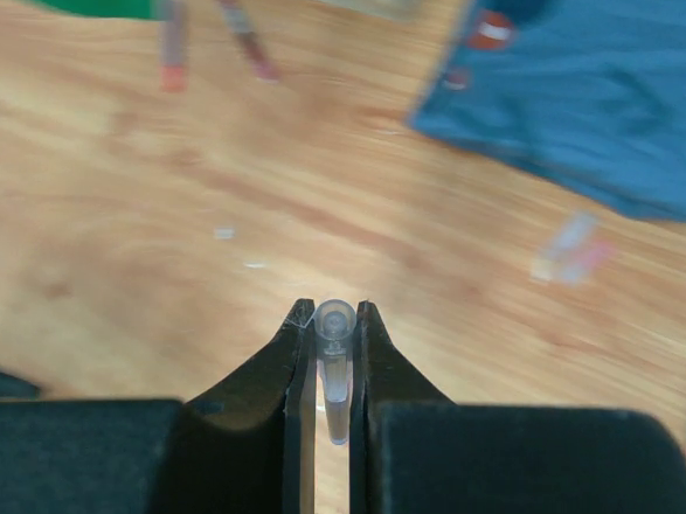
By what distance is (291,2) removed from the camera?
453mm

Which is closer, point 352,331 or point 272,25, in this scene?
point 352,331

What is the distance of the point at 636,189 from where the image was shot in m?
0.29

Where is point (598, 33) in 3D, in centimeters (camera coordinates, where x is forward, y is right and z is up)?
(33.4, 17.6, 15.4)

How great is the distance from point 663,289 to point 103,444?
363 millimetres

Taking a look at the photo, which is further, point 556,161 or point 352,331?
point 556,161

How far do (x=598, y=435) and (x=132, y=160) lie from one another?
498 mm

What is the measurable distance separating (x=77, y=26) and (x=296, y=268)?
37.3cm

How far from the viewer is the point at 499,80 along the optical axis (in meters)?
0.34

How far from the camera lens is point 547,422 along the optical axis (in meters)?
0.03

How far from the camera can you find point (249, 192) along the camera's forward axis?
0.43m

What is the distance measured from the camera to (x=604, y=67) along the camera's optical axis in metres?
0.32

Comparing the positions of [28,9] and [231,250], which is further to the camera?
[28,9]

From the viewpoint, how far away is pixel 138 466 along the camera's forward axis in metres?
0.03

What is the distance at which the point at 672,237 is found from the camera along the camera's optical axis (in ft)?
1.06

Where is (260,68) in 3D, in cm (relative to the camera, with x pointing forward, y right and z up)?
(44.8, -7.4, 16.9)

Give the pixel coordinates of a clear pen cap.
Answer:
(334, 324)

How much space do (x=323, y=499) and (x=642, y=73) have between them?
13.28 inches
